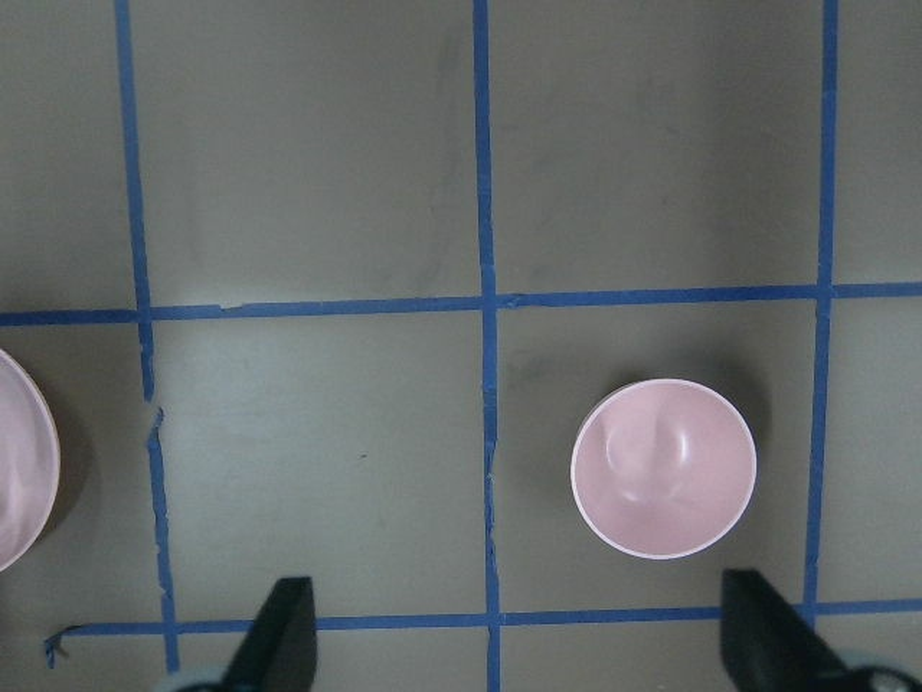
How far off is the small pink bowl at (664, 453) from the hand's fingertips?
35.1 centimetres.
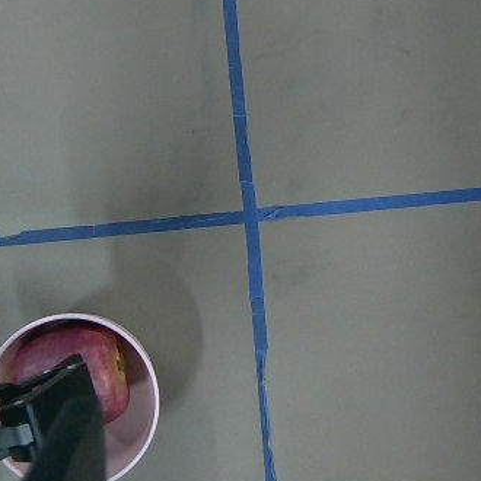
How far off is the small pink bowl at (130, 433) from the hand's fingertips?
36.4 centimetres.
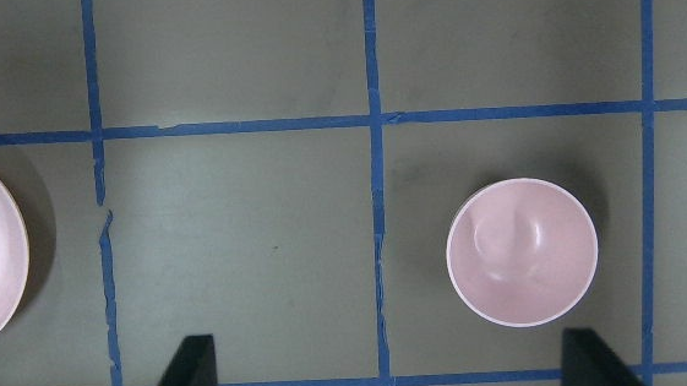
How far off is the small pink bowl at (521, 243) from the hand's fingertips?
37.2 centimetres.
